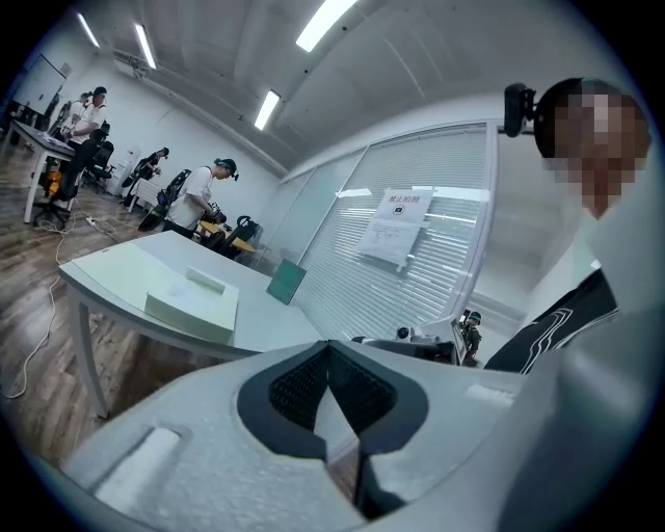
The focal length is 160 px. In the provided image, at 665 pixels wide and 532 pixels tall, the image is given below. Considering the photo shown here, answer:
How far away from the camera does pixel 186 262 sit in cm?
65.4

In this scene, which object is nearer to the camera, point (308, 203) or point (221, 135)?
point (308, 203)

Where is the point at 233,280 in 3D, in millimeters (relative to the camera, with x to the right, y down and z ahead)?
(-577, 92, 845)

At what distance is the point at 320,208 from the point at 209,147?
430.2 cm

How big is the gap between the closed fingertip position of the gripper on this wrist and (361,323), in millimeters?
675

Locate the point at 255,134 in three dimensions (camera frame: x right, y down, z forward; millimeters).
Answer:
(-1935, -3338, 3116)

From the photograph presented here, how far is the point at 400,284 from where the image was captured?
676 mm

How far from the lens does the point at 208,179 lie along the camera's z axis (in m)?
1.287

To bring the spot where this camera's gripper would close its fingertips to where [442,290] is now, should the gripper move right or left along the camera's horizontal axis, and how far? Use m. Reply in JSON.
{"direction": "right", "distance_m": 0.431}

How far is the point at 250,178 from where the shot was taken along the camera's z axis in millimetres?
3887

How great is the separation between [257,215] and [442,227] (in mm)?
4646

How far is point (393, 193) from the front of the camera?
91.5 centimetres

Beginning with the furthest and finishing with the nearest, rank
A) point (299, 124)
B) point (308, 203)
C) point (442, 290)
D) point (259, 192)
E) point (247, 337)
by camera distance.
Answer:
point (259, 192) > point (299, 124) > point (308, 203) > point (442, 290) > point (247, 337)

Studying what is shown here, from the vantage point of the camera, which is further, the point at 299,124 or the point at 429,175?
the point at 299,124

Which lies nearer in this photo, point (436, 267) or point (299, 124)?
point (436, 267)

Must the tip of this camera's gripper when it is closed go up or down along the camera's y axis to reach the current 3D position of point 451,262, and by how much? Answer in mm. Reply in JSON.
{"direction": "up", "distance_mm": 62}

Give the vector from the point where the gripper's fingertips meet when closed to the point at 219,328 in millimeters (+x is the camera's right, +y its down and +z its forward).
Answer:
(-299, 116, 237)

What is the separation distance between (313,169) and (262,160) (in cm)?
273.2

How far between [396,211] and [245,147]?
493.8 centimetres

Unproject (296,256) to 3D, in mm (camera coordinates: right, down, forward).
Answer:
(-320, -79, 1458)

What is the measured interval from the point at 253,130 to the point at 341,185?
369.5 centimetres

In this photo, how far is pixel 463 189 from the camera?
1.974ft

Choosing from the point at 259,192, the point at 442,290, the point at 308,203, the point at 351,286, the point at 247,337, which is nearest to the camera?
the point at 247,337

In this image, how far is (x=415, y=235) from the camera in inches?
28.01

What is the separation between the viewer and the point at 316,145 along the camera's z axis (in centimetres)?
322.8

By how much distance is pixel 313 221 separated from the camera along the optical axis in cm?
152.5

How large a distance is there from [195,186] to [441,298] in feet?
7.041
